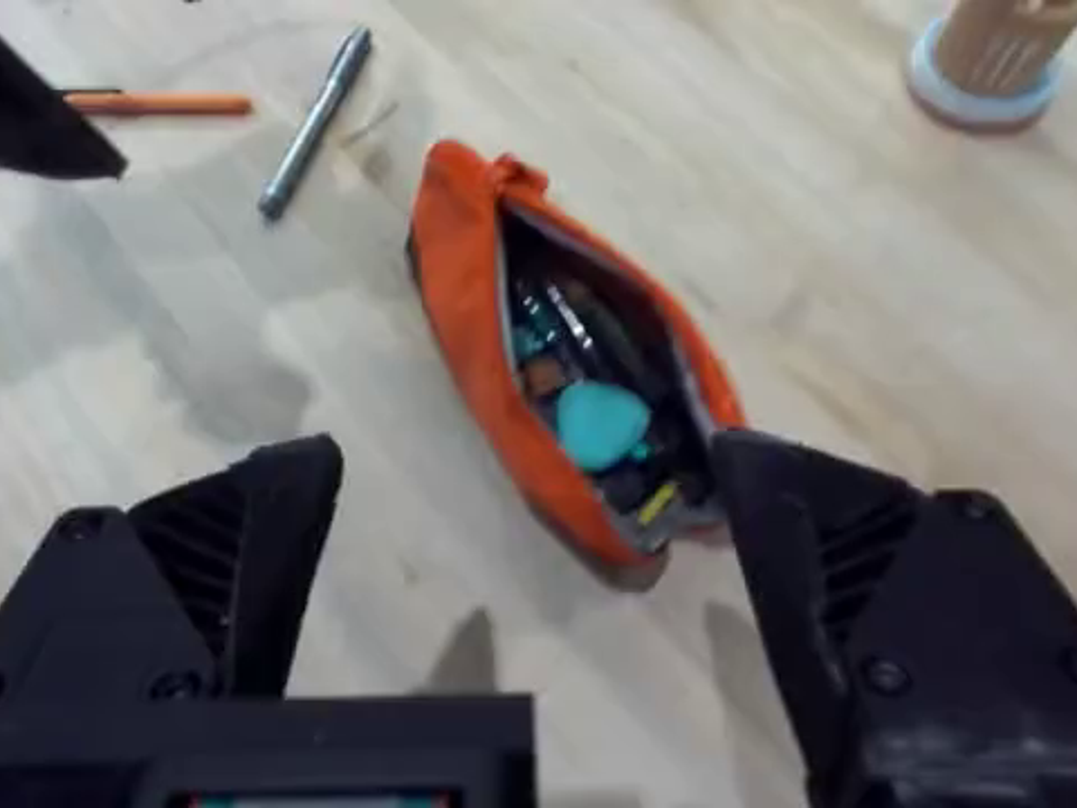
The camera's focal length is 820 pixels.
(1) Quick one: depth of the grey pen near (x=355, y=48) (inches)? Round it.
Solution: approximately 20 inches
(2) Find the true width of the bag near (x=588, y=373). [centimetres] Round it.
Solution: approximately 10 centimetres
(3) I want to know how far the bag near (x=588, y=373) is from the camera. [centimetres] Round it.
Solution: approximately 39 centimetres
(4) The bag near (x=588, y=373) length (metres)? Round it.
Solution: approximately 0.22 metres
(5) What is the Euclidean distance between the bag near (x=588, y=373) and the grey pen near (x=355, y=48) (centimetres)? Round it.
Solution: approximately 27 centimetres
